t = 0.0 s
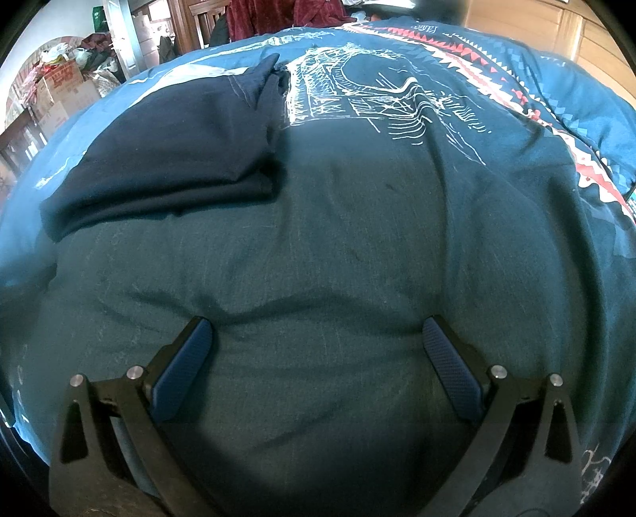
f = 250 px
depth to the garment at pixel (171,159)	5 inches
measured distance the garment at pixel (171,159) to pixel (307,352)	6 inches
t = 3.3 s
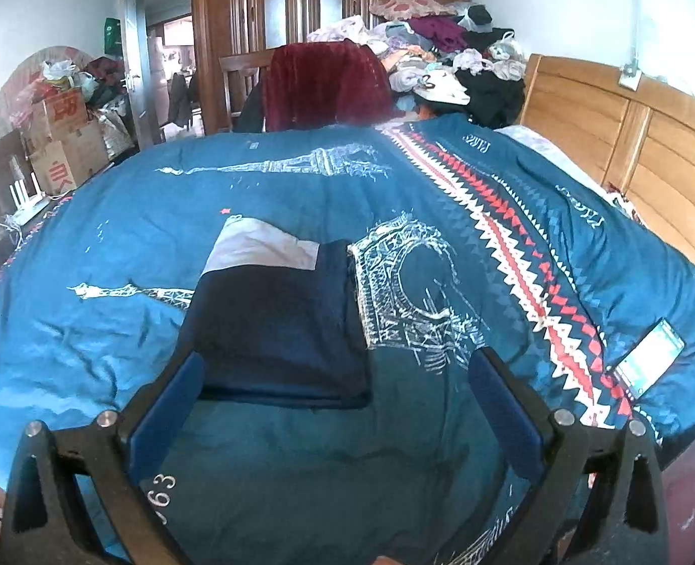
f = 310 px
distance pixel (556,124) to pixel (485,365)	53 inches
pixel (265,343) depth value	15 inches
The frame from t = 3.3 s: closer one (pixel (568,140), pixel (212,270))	Pixel (212,270)
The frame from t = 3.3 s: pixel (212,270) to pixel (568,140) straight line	50 inches
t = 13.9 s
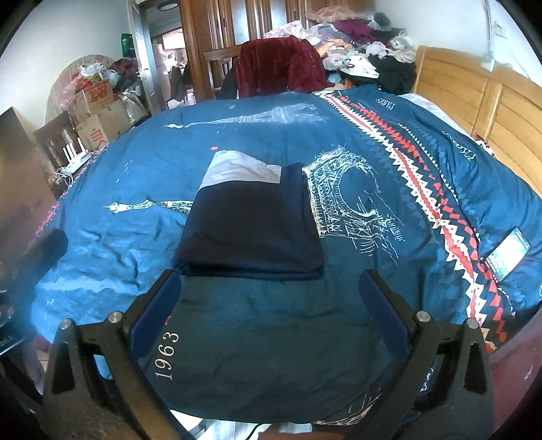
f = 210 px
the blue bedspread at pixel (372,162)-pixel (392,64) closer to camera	The blue bedspread at pixel (372,162)
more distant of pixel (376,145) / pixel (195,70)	Pixel (195,70)
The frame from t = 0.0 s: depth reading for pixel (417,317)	4 inches
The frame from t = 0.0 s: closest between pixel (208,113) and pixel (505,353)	Pixel (505,353)
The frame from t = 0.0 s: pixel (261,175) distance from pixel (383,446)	6 inches
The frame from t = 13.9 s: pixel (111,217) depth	18 inches
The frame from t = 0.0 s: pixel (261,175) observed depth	5 inches
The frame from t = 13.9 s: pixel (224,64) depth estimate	66 inches
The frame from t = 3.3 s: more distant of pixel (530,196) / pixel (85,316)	Pixel (530,196)
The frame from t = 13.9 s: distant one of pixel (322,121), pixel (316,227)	Pixel (322,121)
